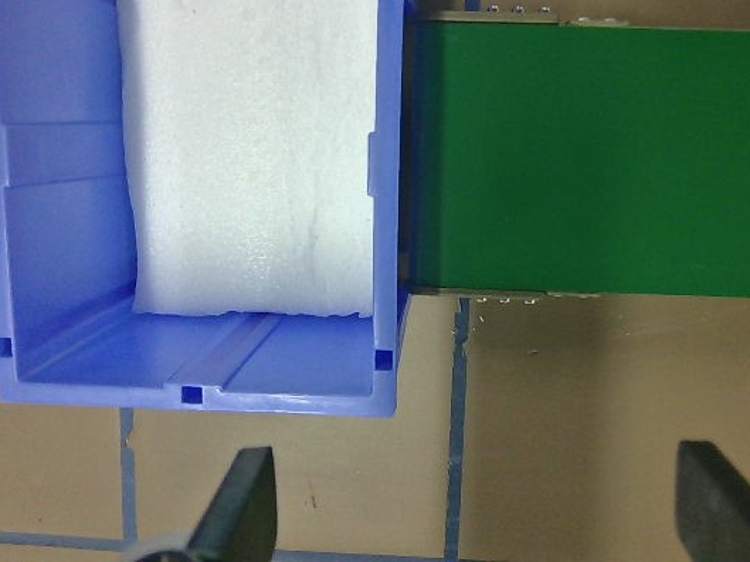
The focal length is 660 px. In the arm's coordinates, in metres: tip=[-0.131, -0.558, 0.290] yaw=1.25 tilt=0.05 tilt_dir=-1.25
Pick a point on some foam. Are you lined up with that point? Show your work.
Foam: at (244, 95)
Going straight down, the gripper lands at: (456, 274)
Gap right in the image ≈ -0.130 m
Gap up in the image ≈ 0.102 m
Image right, in the arm's axes = (cos(yaw), sin(yaw)) = (cos(1.25), sin(1.25)) = (0.315, 0.949)
Image up, in the arm's axes = (-sin(yaw), cos(yaw)) = (-0.949, 0.315)
Move = gap right × image right + gap up × image up = -0.130 × (0.315, 0.949) + 0.102 × (-0.949, 0.315) = (-0.138, -0.091) m
Goal = tip + move = (-0.131, -0.558) + (-0.138, -0.091) = (-0.269, -0.649) m
Length of the move = √((-0.138)² + (-0.091)²) = 0.165 m
Lined up (within 0.02 m)? 0.165 ≥ 0.02, so no
